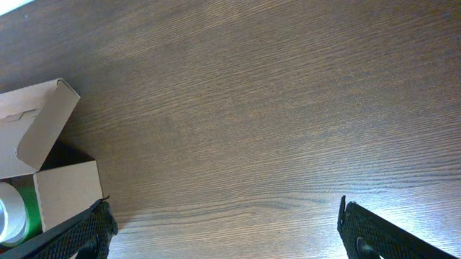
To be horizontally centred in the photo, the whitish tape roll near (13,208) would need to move right.
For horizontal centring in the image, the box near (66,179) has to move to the right.
